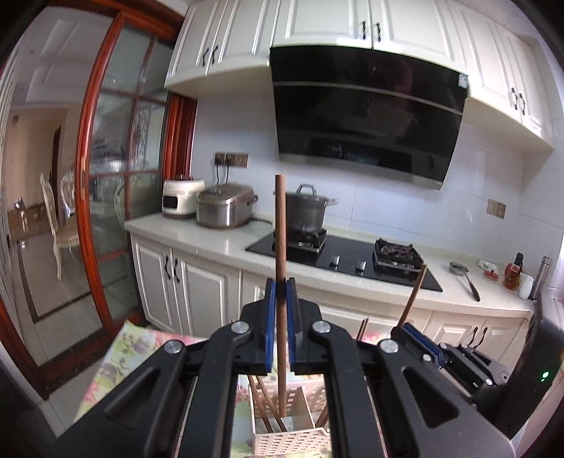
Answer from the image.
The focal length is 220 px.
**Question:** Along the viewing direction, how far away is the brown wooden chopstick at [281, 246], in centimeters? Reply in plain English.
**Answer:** The brown wooden chopstick at [281, 246] appears at a camera distance of 13.0 cm.

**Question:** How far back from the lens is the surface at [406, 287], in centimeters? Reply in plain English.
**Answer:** From the lens, the surface at [406, 287] is about 66.1 cm away.

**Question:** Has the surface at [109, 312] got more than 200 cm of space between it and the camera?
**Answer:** No

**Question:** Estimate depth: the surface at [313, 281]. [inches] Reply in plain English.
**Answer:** The camera is separated from the surface at [313, 281] by 27.8 in.

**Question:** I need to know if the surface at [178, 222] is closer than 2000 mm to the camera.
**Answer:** Yes

